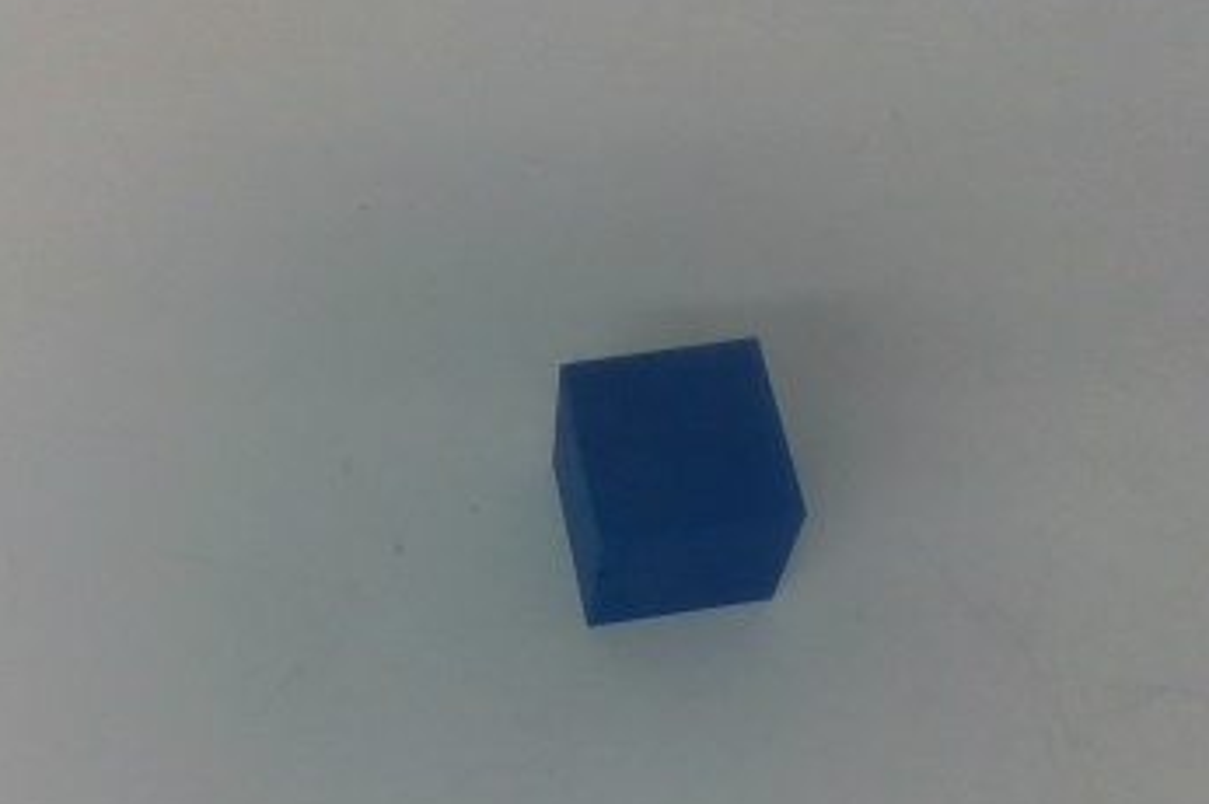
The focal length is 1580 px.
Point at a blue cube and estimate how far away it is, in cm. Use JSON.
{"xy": [679, 484], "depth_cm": 36.4}
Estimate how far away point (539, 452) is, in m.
0.430
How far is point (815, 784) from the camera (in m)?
0.387
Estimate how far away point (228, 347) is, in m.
0.445
